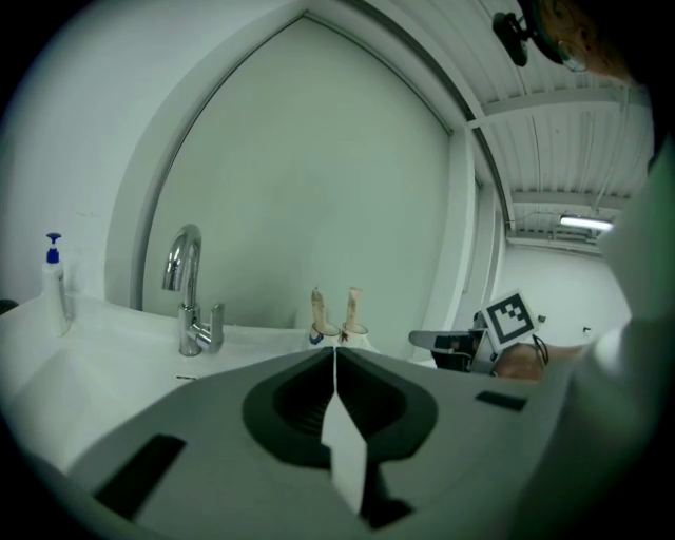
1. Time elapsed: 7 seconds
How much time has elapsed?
7 seconds have elapsed.
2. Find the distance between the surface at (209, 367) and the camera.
It's 23.9 centimetres away.
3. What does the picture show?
A fisheye view from a gripper shows a white sink area with a curved metal faucet, a pump bottle and two small cups, with another marker-tagged device and part of a person on the right.
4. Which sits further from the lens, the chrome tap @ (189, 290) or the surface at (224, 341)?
The surface at (224, 341) is further.
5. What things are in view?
A faucet, a white sink, a pump bottle, two small cups holding light-coloured items, a black-and-white square marker, a ceiling light and part of a person.
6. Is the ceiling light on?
Yes, it's lit.
